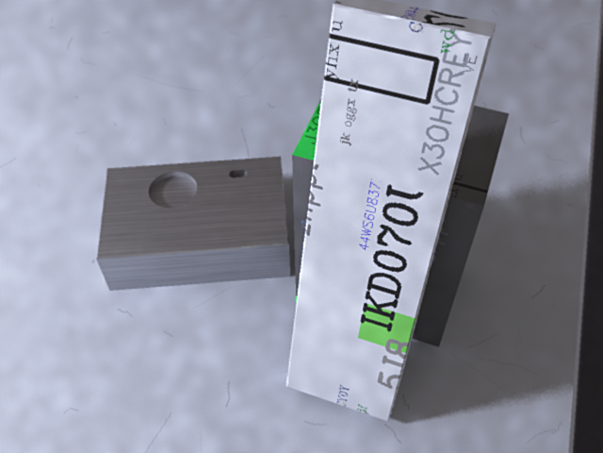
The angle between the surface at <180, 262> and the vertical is 0°.
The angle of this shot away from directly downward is 38°.
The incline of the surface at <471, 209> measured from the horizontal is 90°.
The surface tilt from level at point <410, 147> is 73°.
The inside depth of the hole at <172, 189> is 0.003 metres.
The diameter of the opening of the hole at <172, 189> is 0.021 metres.
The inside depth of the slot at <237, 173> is 0.003 metres.
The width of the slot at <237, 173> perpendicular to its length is 0.004 metres.
